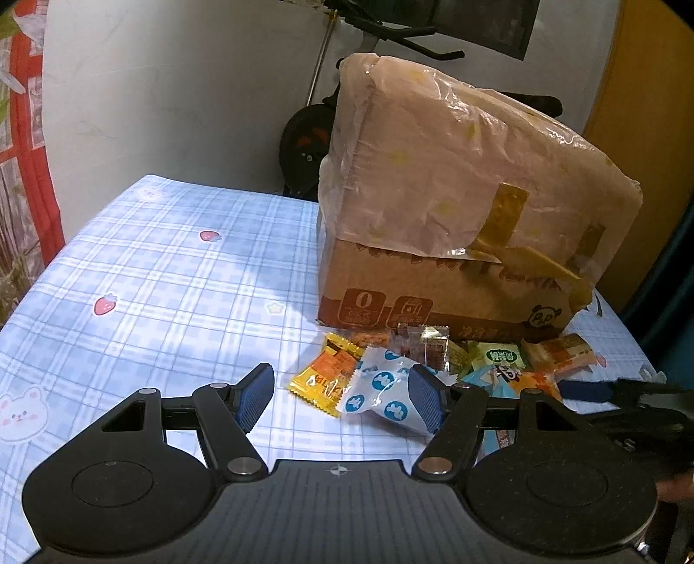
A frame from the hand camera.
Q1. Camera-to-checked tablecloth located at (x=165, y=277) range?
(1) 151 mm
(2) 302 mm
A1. 2

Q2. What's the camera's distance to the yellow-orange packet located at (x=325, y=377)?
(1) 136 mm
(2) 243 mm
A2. 2

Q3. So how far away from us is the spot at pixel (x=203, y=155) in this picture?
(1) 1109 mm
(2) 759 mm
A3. 1

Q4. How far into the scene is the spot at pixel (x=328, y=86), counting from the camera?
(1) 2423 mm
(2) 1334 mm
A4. 2

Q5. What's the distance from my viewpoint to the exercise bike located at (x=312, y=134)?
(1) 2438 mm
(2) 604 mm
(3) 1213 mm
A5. 3

